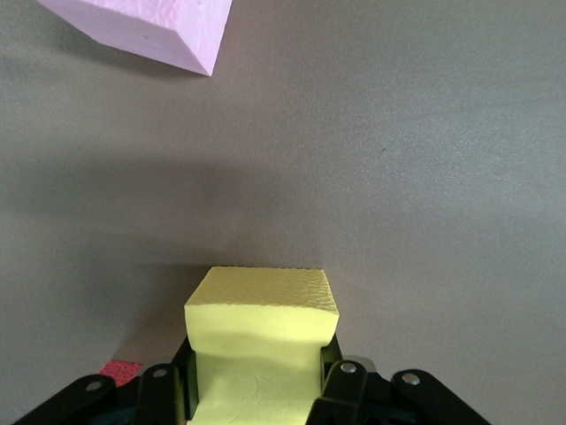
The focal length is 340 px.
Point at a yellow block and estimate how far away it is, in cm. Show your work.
Position in the image: (260, 323)
Edges: (192, 346), (324, 346)
Apparent span = 324 - 192 = 132 px
Physical span ~ 5.0 cm
Depth = focal length * physical span / apparent span = 340 * 5.0 / 132 = 12.9 cm
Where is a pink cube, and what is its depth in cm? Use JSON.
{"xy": [178, 33], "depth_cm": 11.5}
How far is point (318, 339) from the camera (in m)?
0.123
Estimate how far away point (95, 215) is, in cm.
18.4
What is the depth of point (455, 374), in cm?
19.7
